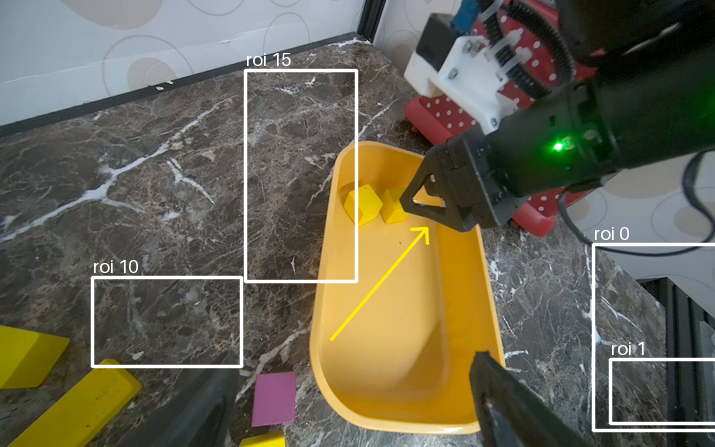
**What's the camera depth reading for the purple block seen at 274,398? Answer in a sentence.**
The purple block seen at 274,398 sits about 183 mm away.

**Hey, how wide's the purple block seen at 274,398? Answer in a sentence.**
I'd say 30 mm.

